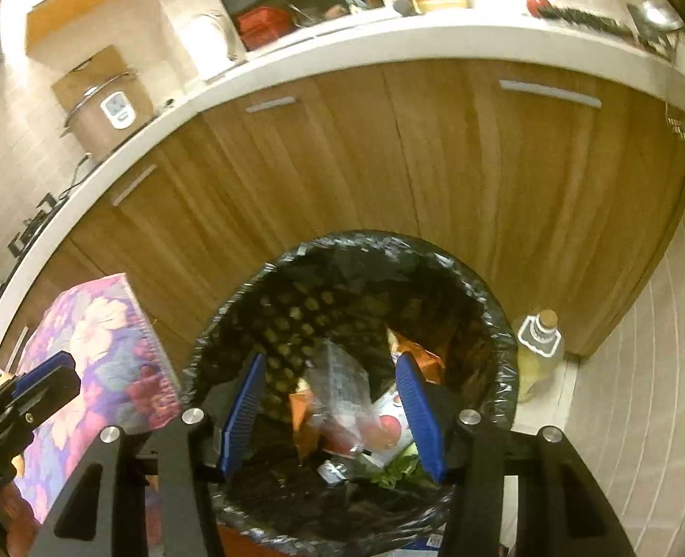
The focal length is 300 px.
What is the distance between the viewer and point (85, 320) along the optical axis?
0.26m

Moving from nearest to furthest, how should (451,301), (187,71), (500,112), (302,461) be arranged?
(451,301) → (302,461) → (500,112) → (187,71)

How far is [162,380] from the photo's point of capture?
0.25m

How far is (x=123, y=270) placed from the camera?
22.65 inches

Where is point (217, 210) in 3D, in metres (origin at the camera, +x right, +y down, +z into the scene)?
(-0.356, -0.196, 0.777)

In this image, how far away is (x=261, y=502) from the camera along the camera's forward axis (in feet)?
0.56

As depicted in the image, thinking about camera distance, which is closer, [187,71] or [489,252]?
[489,252]

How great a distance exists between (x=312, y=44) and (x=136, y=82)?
74.1 cm

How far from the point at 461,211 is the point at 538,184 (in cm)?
16.4

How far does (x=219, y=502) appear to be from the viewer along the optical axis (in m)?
0.15

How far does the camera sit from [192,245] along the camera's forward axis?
29.04 inches

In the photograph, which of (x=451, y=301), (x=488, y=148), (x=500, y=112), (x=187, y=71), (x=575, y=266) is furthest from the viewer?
(x=187, y=71)

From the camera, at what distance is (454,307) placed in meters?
0.23

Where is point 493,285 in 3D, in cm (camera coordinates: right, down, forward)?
(34.5, 1.4, 61.4)

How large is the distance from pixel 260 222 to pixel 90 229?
0.54m

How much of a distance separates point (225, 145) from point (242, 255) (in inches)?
13.86

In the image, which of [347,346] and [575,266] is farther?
[575,266]

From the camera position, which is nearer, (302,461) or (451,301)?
(451,301)

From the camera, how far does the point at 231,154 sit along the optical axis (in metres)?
0.72

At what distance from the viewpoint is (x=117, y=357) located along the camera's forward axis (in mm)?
216

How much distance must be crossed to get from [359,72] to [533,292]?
21.56 inches

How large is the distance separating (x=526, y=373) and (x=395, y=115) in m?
0.55

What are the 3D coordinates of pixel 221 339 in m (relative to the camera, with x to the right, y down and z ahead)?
(-0.118, 0.059, 0.267)
